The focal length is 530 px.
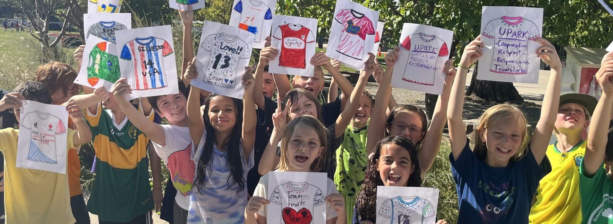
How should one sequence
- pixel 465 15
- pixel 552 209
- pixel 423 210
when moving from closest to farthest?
pixel 423 210 → pixel 552 209 → pixel 465 15

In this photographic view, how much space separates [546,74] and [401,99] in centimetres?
1153

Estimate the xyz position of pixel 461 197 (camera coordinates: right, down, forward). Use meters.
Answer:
(0.84, 0.47, 2.88)

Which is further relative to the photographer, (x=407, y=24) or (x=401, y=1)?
(x=401, y=1)

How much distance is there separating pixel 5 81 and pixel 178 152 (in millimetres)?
5512

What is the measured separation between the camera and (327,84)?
14203 mm

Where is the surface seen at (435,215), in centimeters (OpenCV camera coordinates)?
(64, 51, 261)

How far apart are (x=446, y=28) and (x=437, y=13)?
47 centimetres

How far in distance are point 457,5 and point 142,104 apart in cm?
413

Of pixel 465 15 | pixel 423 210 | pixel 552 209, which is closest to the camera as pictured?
pixel 423 210

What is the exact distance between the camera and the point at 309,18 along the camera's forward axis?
3.77 metres

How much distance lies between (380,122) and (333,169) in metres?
0.55

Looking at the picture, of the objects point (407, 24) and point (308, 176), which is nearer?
point (308, 176)

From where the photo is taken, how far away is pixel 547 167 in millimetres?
2906

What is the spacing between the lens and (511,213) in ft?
9.07

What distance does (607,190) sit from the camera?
2947mm

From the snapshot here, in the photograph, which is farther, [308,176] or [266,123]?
[266,123]

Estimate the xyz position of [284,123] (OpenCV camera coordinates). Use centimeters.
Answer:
(-13, 7, 310)

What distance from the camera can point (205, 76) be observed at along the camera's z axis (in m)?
3.26

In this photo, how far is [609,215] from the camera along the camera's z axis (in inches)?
115

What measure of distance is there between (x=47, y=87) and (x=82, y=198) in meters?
0.84

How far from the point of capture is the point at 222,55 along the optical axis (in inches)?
130

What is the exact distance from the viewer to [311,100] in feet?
11.5
